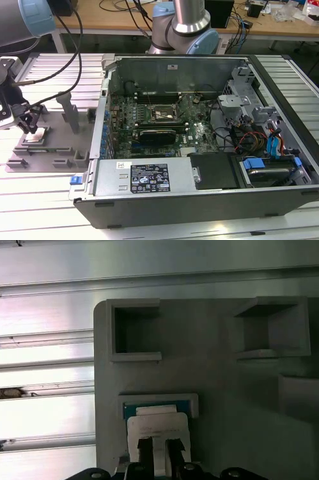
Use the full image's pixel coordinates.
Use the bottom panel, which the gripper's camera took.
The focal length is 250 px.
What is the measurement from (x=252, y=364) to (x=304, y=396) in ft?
0.132

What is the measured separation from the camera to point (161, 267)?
0.200 meters

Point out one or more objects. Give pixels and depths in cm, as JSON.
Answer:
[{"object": "cpu", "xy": [157, 421], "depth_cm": 17.7}]

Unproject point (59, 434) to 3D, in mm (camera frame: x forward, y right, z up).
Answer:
(192, -77, -58)

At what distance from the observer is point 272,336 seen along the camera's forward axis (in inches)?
7.65

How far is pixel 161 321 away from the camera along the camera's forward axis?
0.193 metres

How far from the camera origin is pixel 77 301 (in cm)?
19.3

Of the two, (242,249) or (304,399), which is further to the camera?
(242,249)

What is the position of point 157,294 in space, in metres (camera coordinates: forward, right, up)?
(0.199, -0.002, 0.052)

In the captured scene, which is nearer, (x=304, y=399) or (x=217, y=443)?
(x=304, y=399)

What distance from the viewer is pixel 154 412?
7.03 inches

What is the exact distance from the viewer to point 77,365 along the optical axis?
19.4cm

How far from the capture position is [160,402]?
18.1 cm

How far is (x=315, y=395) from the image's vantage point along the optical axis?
16.4 centimetres

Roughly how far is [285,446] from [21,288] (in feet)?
0.786

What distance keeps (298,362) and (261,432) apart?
61mm

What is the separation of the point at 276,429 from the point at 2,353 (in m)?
0.219
